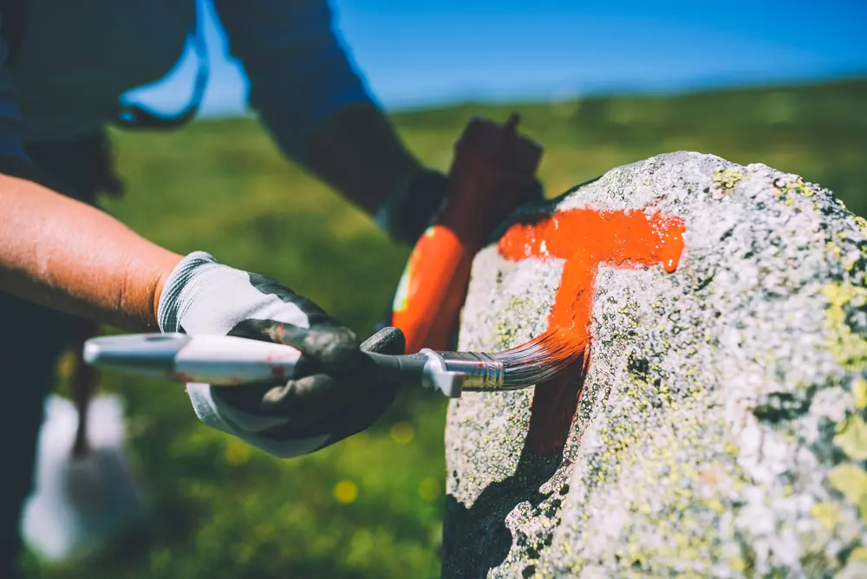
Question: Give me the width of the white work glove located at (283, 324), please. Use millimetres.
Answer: 85mm.

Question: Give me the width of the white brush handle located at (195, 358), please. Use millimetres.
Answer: 22mm.

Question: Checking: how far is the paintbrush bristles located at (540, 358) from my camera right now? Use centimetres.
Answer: 52.5cm.

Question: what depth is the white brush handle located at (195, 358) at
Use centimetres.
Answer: 43.0cm.

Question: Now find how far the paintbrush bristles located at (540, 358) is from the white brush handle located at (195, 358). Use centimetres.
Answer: 20.5cm.

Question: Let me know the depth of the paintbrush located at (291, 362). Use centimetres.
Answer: 45.4cm.

